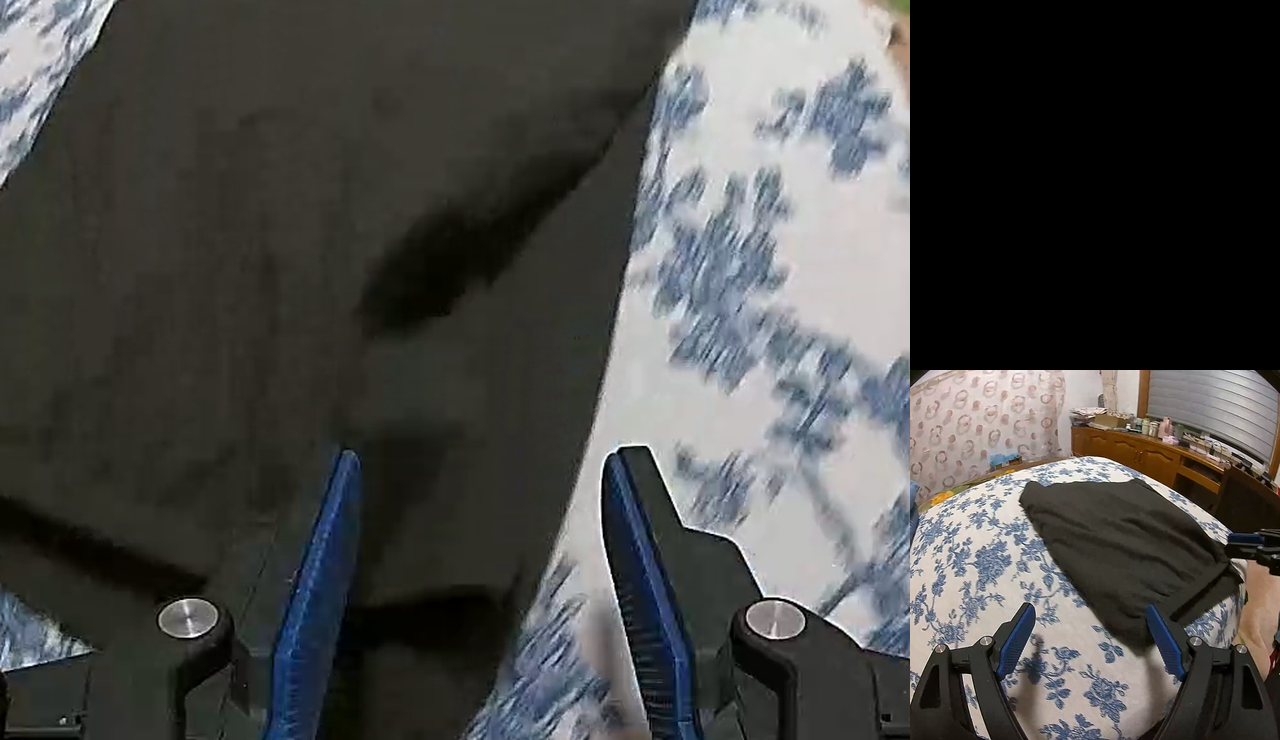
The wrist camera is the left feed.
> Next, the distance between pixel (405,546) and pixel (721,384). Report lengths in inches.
Around 2.9 in.
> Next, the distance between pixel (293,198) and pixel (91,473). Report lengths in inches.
Around 3.5 in.
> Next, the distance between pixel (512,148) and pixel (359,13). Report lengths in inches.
Around 4.0 in.
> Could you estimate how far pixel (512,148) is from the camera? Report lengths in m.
Around 0.204 m.
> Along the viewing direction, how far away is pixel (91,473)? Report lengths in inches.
Around 7.0 in.
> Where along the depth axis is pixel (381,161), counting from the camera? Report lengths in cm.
Around 21.0 cm.
